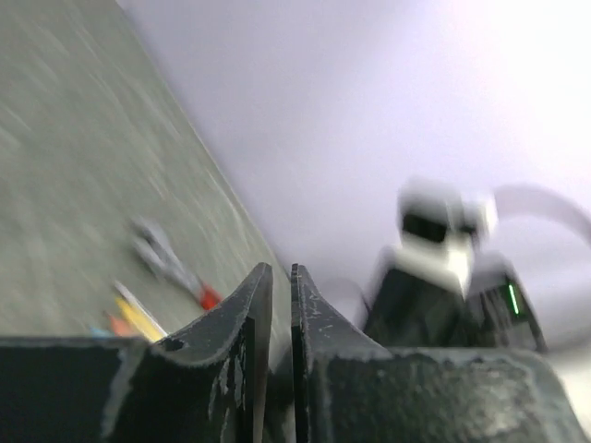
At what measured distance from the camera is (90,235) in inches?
18.21

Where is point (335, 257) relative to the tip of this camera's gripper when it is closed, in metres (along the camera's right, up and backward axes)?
(0.090, -0.059, -0.694)

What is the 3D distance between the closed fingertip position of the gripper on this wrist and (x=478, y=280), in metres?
0.261

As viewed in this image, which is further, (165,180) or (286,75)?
(286,75)

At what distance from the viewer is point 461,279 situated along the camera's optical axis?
0.928 ft

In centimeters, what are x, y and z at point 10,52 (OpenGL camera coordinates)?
(-34.8, 20.7, -48.5)

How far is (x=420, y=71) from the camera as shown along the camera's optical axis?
68.3 centimetres

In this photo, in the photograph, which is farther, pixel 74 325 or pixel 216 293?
pixel 216 293

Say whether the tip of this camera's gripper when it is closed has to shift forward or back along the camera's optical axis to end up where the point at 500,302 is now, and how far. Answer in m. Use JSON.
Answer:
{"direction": "forward", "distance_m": 0.181}

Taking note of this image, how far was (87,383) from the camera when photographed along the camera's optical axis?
0.106 feet

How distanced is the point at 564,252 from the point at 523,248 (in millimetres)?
72

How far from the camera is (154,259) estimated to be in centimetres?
50.9

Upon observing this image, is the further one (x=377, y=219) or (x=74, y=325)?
(x=377, y=219)

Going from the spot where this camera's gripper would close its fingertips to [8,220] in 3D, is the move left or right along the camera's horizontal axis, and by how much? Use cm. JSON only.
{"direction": "left", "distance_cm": 27.8}

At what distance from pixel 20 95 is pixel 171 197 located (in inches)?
9.01

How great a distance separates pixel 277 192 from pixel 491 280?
21.26 inches

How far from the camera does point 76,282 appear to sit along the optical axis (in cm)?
42.2

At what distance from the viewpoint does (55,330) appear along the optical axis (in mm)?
381

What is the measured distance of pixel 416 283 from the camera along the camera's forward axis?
0.927 feet

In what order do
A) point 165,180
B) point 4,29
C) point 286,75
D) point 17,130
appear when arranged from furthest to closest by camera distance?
point 286,75 > point 165,180 > point 4,29 > point 17,130

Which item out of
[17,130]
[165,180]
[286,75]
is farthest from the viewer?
[286,75]

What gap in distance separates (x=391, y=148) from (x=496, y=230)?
0.821 feet

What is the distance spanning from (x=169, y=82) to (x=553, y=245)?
0.806 m

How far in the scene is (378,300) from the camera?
0.281 metres

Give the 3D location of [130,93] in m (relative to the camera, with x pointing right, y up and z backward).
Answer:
(-0.269, 0.209, -0.651)

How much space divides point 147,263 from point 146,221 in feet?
0.185

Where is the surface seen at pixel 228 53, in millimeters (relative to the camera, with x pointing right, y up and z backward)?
(-128, 322, -763)
